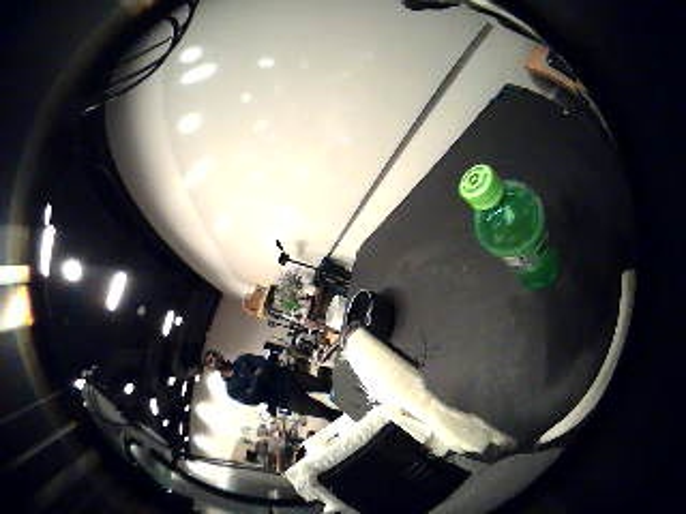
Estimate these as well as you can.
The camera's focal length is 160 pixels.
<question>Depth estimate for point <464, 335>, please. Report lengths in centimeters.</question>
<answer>The camera is 24.4 cm from point <464, 335>.</answer>
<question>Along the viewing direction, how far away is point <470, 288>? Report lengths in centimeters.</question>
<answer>Roughly 27.4 cm.</answer>
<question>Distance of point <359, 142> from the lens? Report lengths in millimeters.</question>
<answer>That's 569 mm.</answer>
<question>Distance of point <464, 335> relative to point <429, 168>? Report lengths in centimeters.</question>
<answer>Roughly 61.3 cm in a straight line.</answer>
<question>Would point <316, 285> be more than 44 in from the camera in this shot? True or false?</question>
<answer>True</answer>
